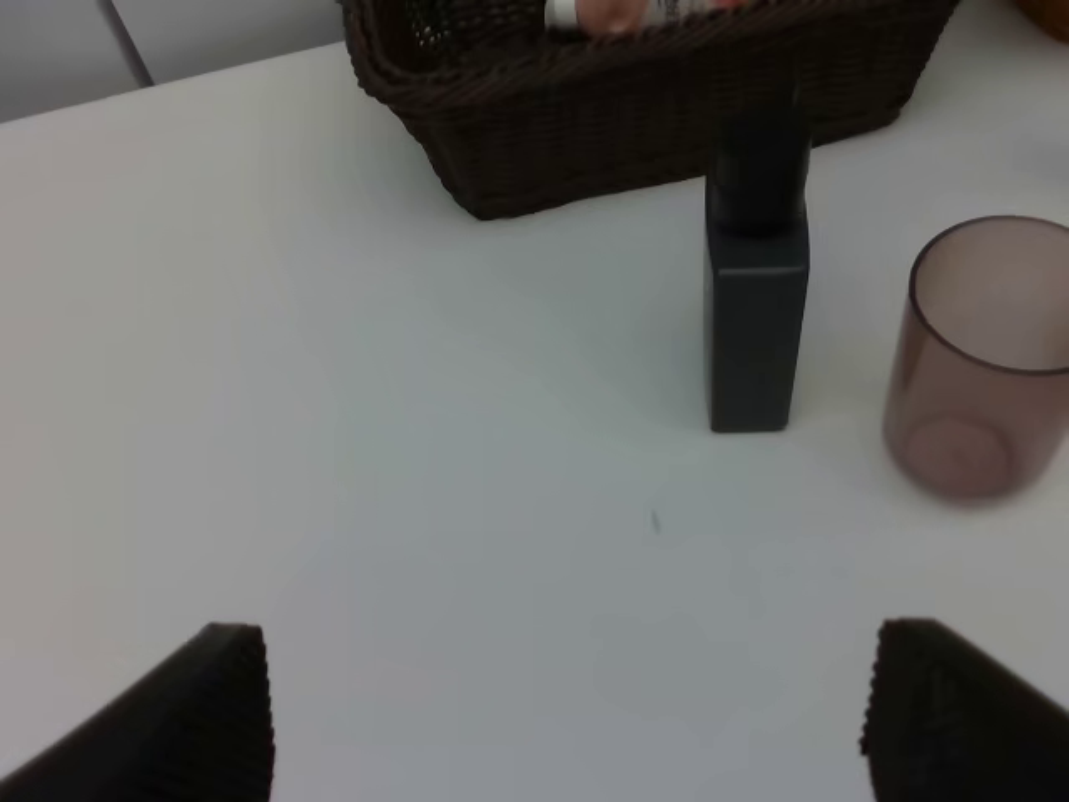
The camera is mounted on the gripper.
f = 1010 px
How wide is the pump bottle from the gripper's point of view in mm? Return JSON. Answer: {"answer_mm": 34}
